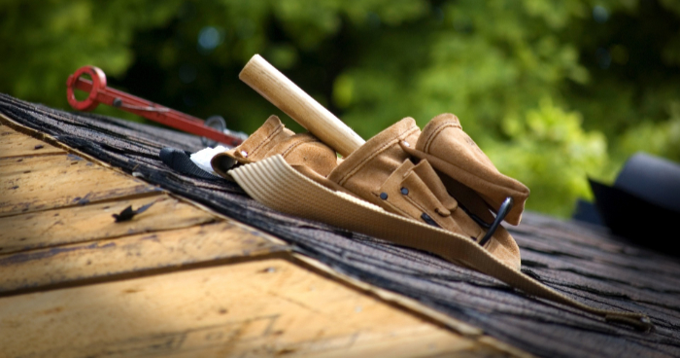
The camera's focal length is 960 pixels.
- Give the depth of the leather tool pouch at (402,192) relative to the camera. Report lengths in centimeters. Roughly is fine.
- 106 centimeters
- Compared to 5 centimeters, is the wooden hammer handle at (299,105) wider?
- No
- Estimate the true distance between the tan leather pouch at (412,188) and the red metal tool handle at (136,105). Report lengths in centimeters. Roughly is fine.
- 63 centimeters
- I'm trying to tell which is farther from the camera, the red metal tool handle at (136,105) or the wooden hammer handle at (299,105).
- The red metal tool handle
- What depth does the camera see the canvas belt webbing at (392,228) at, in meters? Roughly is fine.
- 1.05 meters
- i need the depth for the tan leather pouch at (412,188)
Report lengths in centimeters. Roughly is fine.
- 106 centimeters
